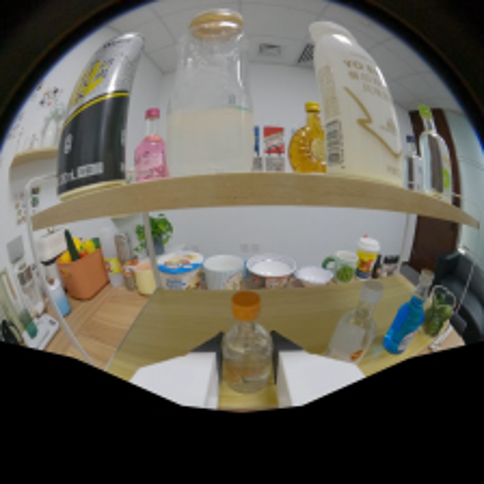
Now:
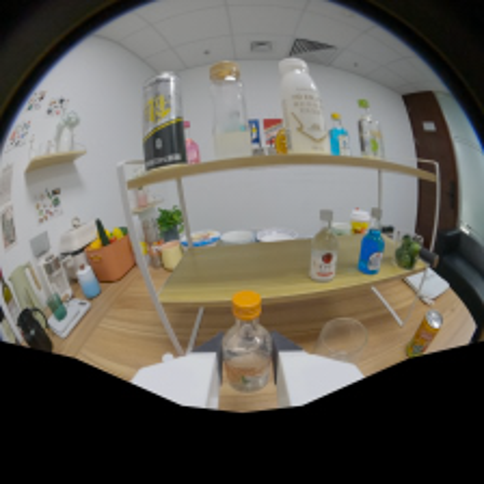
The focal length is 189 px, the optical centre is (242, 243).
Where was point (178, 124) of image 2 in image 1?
[115, 103]
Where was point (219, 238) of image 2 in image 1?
[201, 265]
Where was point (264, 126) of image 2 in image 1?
[264, 134]
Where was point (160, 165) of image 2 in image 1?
[68, 187]
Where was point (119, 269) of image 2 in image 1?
[91, 286]
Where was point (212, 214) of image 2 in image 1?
[202, 224]
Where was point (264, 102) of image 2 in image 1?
[267, 109]
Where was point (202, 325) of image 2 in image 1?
hidden
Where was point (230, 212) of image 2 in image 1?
[221, 224]
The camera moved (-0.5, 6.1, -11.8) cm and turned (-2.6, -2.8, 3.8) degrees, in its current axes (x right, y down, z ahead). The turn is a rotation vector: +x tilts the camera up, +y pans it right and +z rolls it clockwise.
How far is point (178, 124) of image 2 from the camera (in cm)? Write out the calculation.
Match in image 1: (115, 103)
Lens distortion: too large to triangulate
Estimated depth ≈ 18.4 cm
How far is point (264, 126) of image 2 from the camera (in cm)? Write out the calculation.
Match in image 1: (264, 134)
Lens distortion: too large to triangulate
Estimated depth ≈ 171.2 cm
